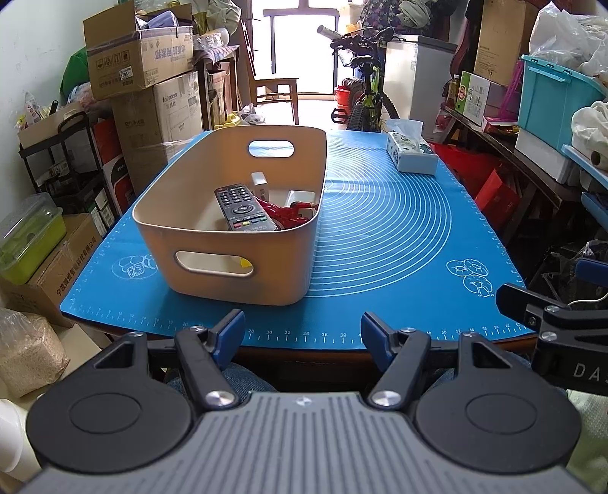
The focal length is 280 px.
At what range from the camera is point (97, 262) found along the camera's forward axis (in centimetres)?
35.6

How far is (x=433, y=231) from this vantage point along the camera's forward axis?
41.8cm

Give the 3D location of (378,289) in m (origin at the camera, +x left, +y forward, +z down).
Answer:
(-0.087, 0.331, 0.048)

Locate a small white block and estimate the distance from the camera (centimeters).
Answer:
(259, 181), 45.4 centimeters

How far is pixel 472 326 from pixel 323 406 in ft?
0.994

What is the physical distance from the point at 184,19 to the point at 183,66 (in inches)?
10.48

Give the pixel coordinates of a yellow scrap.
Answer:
[245,261]

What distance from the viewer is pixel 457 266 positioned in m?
0.360

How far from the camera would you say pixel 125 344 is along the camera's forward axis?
0.253ft

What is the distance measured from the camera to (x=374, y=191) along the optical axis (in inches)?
19.96

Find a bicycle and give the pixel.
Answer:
(365, 99)

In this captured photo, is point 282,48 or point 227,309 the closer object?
point 227,309

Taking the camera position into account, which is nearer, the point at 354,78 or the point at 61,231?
the point at 61,231

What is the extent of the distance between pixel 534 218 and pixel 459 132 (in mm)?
691

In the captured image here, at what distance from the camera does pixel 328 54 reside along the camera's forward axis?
8.804ft

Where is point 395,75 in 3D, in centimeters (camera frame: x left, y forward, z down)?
(-60.6, 160.3, -117.6)

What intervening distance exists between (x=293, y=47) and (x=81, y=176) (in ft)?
8.876

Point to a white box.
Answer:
(300, 197)

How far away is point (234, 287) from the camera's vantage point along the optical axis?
282mm

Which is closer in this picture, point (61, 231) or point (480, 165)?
point (61, 231)

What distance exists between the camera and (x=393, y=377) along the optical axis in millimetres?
67

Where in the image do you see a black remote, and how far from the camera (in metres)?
(245,207), 0.344 metres

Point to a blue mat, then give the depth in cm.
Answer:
(388, 236), 40.7 cm
